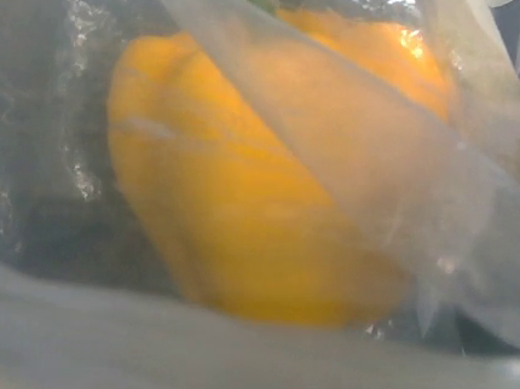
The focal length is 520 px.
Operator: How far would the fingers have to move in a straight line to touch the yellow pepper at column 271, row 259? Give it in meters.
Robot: It measures 0.031 m.
